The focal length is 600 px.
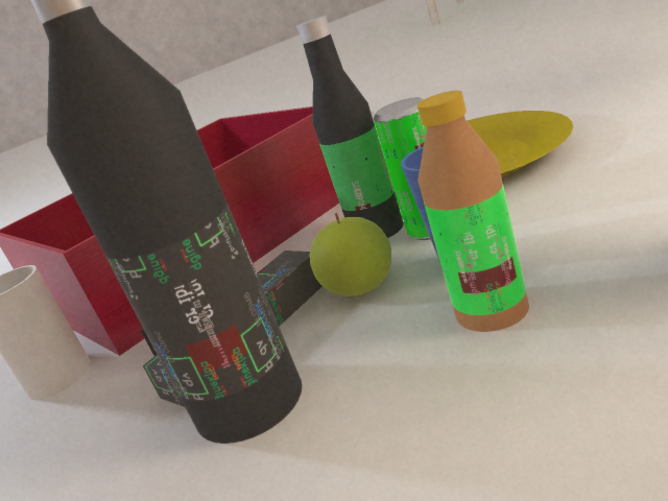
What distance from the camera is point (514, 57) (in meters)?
1.199

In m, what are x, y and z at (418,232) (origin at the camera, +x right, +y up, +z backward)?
(0.084, 0.018, -0.609)

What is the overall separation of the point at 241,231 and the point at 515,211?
0.971 feet

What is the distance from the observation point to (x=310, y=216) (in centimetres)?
75.5

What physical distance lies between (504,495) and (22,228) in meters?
0.675

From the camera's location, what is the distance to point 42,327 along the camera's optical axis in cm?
54.9

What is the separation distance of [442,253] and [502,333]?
0.239ft

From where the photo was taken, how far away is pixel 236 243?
396 mm

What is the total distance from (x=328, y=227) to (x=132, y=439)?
9.53 inches

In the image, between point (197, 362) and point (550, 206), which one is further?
point (550, 206)

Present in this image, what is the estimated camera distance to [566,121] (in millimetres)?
722

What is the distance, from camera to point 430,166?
409 mm

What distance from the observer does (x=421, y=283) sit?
54.1cm

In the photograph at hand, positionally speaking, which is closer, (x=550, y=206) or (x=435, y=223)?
(x=435, y=223)

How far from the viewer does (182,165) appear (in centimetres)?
35.6

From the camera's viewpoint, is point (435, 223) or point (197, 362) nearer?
point (197, 362)

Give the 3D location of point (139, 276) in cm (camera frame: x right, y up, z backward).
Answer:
(-12.1, -1.6, -36.8)
